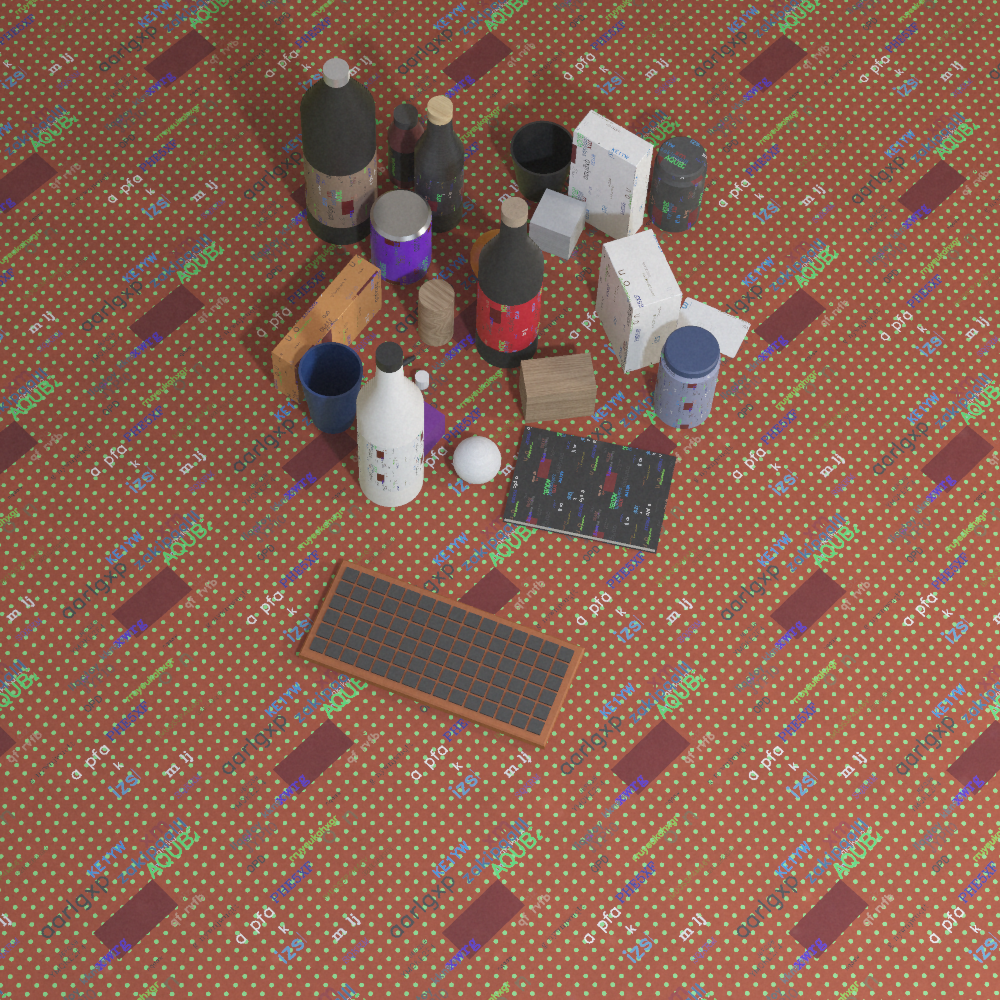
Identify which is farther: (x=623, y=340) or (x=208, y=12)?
(x=208, y=12)

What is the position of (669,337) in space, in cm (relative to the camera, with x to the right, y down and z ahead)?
(19.7, -18.9, 319.1)

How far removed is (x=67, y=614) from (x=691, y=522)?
0.735 meters

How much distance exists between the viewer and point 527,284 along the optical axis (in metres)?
3.158

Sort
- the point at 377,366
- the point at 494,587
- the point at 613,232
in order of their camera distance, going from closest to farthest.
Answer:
the point at 377,366 < the point at 494,587 < the point at 613,232

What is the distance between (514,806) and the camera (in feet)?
10.093

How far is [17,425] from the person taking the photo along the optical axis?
3.271 metres

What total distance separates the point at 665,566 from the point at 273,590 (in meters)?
0.458

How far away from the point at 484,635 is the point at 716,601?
27.6 cm

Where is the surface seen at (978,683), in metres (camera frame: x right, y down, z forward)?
(0.550, 0.211, 3.158)

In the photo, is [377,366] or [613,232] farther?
[613,232]

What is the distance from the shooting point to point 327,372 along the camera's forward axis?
325.4 centimetres

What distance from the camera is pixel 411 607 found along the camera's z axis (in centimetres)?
316.2

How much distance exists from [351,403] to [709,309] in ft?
1.550

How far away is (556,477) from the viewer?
3.248 meters

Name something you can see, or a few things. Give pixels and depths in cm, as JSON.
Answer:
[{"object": "book", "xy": [590, 489], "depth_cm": 324.2}, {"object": "bottle", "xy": [339, 155], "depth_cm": 321.6}]

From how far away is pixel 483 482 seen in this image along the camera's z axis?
3229 mm

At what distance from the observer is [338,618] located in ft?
10.352
